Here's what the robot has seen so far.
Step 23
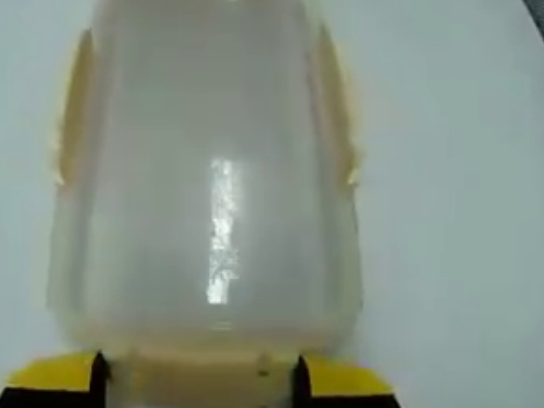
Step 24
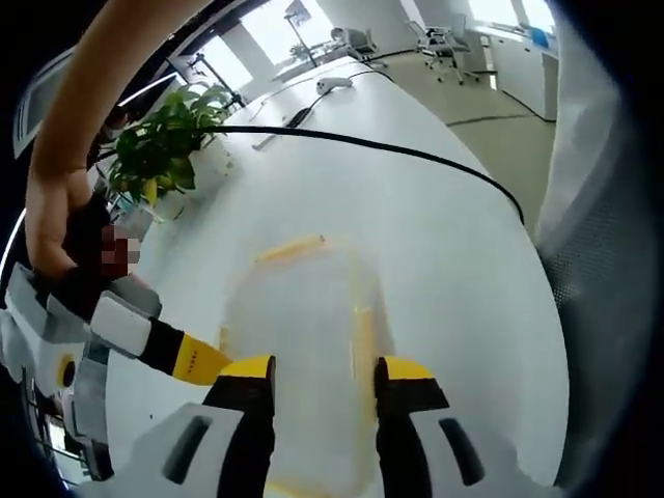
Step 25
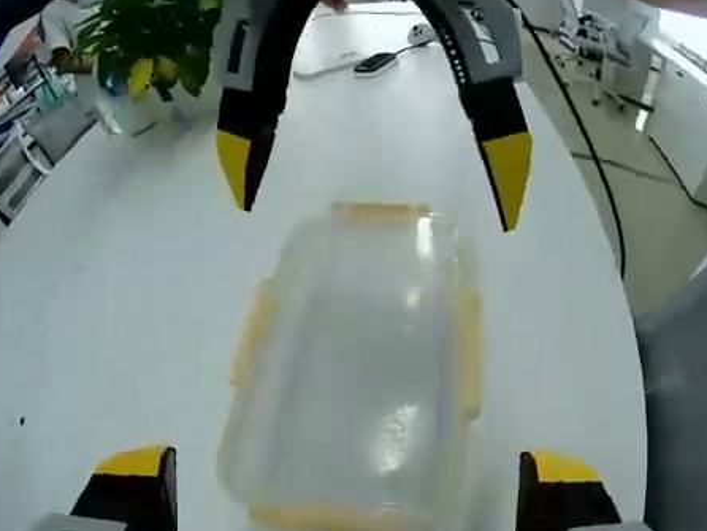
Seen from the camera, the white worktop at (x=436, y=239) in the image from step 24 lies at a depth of 19.8 centimetres.
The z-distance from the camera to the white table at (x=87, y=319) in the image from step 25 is 28.2 centimetres.
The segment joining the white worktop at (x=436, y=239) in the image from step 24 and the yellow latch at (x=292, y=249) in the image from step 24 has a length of 17.1 centimetres.
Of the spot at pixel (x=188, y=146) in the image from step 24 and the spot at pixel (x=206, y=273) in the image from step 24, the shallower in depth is the spot at pixel (x=206, y=273) in the image from step 24.
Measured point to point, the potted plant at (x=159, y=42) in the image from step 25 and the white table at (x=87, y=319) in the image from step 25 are 41.0 centimetres apart.
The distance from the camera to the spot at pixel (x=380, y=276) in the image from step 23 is 14.7 centimetres.
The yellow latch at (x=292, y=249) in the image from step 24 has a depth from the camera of 27.5 centimetres.
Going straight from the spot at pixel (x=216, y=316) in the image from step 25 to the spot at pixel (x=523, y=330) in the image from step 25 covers 24.4 centimetres.
